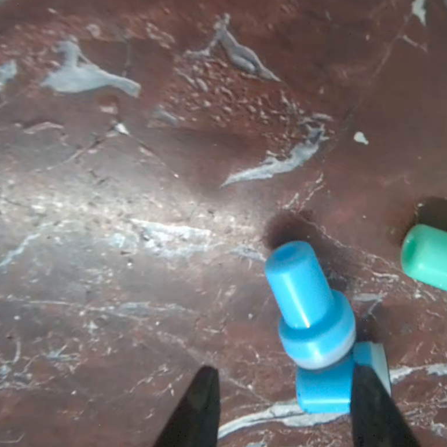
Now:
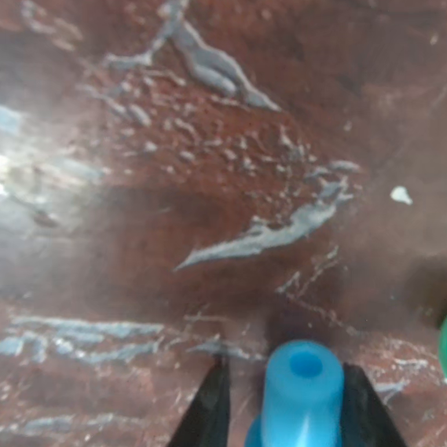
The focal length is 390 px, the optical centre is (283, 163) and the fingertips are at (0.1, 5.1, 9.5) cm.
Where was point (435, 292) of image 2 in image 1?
[394, 214]
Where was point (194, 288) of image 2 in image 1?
[231, 202]
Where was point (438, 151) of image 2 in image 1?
[381, 108]
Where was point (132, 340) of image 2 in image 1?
[191, 241]
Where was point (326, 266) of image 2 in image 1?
[316, 189]
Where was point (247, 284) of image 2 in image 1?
[265, 201]
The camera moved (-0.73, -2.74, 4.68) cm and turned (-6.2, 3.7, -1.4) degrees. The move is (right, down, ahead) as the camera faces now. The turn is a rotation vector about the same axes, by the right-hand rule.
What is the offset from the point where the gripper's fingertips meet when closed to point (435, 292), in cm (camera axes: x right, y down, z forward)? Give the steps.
Match in image 1: (394, 214)
Lens distortion: small
Corrected for the turn = (394, 214) rotated by (6.2, -3.7, 1.4) degrees = (366, 173)
Shift in y = 173 − 292 = -119 px
Pixels from centre = 173 − 163 = 10 px
Depth = (focal length × move down − pixels from centre × move ahead) / shift = (390 × (-2.74) − 10 × 4.68) / (-119) = (-1068.6 − 46.8) / (-119) = -1115.4 / (-119) = 9.4 cm
Right of the camera ≈ 3.7 cm
Down from the camera ≈ 2.9 cm
From the fingertips = (right, down, depth) − fingertips = (3.7, 2.9, 9.4) − (0.1, 5.1, 9.5) = (3.6, -2.2, -0.1) cm
Would the fingertips close on that exact spot? no
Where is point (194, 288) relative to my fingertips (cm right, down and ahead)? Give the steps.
Match in image 1: (231, 202)
Lens distortion: small
Corrected for the turn = (231, 202) rotated by (6.2, -3.7, 1.4) degrees = (205, 158)
Shift in y = 158 − 288 = -130 px
Pixels from centre = 158 − 163 = -5 px
Depth = (focal length × move down − pixels from centre × move ahead) / shift = (390 × (-2.74) − (-5) × 4.68) / (-130) = (-1068.6 − (-23.4)) / (-130) = -1045.2 / (-130) = 8.0 cm
Right of the camera ≈ -1.9 cm
Down from the camera ≈ 2.4 cm
From the fingertips = (right, down, depth) − fingertips = (-1.9, 2.4, 8.0) − (0.1, 5.1, 9.5) = (-2.0, -2.7, -1.5) cm
Would the fingertips close on that exact spot? no
